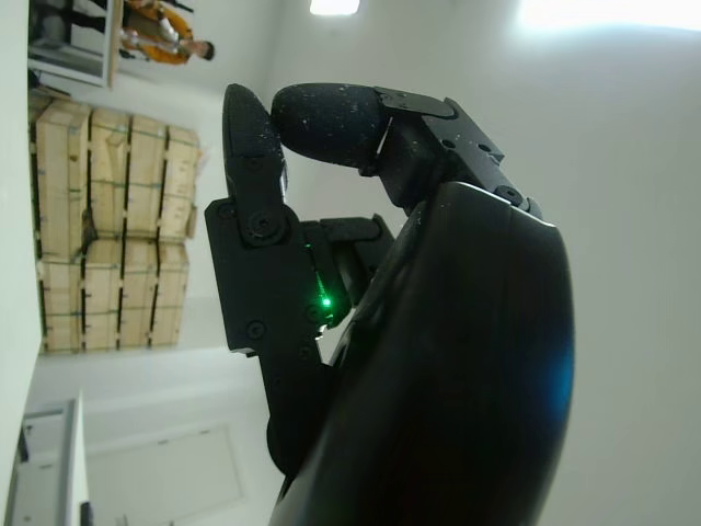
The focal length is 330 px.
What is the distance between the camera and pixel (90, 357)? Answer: About 2.87m.
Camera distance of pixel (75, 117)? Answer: About 2.32m.
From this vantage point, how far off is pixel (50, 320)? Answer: About 2.62m.
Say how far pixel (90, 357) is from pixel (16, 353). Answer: About 3.09m.
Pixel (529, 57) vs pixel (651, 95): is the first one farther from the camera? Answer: Yes.
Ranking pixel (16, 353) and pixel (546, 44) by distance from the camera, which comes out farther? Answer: Pixel (546, 44).
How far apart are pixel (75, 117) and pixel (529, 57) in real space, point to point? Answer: About 3.01m.
